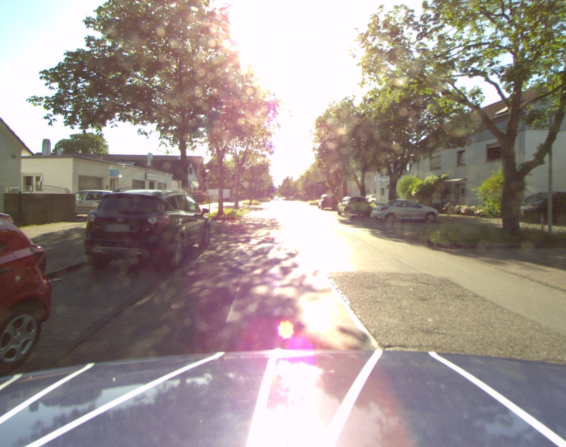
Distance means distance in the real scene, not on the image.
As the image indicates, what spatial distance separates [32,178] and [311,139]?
25.5 metres

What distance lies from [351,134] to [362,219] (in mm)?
6133

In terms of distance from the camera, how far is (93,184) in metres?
23.0

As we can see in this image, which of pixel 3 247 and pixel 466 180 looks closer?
pixel 3 247

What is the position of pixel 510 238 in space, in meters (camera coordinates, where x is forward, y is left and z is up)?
(10.66, -7.65, -0.46)

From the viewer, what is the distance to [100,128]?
437 inches

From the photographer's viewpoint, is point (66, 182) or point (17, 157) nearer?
point (17, 157)

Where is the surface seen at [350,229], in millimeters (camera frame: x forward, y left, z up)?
(15488, -3310, -262)

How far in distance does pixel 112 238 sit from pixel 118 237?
79cm

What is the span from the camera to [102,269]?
6446 millimetres

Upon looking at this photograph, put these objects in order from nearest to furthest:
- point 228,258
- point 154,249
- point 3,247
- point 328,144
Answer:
point 3,247
point 154,249
point 228,258
point 328,144

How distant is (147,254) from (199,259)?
9.02 feet

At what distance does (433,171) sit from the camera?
104 feet

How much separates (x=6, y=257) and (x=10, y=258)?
40 mm

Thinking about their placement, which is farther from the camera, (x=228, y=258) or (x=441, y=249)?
(x=441, y=249)

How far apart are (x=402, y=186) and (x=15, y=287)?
1373 inches

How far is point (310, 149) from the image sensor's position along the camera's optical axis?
29.4 m

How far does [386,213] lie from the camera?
1789 centimetres

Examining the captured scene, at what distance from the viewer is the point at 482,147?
24.7 metres

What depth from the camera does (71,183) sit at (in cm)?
1758

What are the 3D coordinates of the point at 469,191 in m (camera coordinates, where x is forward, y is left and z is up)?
(26.45, -15.78, 2.75)

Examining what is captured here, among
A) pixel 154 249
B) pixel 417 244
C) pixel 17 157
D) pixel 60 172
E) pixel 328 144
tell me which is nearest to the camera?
pixel 154 249

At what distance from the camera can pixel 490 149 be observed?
2408 centimetres
